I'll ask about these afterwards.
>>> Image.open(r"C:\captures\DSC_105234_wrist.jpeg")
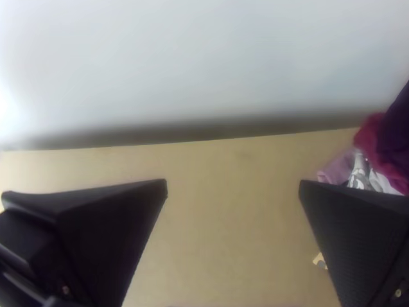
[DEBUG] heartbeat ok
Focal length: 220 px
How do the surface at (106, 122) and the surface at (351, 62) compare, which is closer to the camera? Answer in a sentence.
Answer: Weighing the surface at (106, 122) against the surface at (351, 62) for camera distance, the nearer is the surface at (351, 62).
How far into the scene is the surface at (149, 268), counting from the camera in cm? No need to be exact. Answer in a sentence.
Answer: In camera coordinates, the surface at (149, 268) has a depth of 31 cm.
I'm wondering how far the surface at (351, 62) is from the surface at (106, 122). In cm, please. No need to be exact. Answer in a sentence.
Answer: The surface at (351, 62) lies at a distance from the surface at (106, 122) of about 62 cm.
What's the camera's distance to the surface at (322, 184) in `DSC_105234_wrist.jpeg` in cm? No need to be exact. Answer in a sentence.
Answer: Seen from the camera, the surface at (322, 184) in `DSC_105234_wrist.jpeg` lies at a depth of 9 cm.
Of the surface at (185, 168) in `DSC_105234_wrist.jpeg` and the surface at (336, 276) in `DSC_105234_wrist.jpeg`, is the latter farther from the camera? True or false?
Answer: false
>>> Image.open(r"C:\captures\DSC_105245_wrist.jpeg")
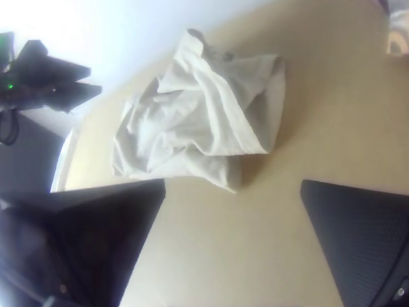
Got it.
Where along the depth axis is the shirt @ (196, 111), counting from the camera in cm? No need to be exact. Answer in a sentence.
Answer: Seen from the camera, the shirt @ (196, 111) lies at a depth of 28 cm.
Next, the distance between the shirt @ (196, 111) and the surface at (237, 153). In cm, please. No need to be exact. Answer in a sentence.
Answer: The distance from the shirt @ (196, 111) to the surface at (237, 153) is 8 cm.
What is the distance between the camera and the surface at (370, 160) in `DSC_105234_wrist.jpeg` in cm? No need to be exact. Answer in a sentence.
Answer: The camera sees the surface at (370, 160) in `DSC_105234_wrist.jpeg` at a depth of 21 cm.
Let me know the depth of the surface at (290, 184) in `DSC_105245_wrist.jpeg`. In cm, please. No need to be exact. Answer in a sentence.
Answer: The estimated depth of the surface at (290, 184) in `DSC_105245_wrist.jpeg` from the camera is 22 cm.
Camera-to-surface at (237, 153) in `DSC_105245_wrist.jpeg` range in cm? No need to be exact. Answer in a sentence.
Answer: Looking through the camera, the surface at (237, 153) in `DSC_105245_wrist.jpeg` is about 24 cm away.
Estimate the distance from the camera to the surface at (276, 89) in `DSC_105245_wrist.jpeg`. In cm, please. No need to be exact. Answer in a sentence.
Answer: The camera is separated from the surface at (276, 89) in `DSC_105245_wrist.jpeg` by 27 cm.
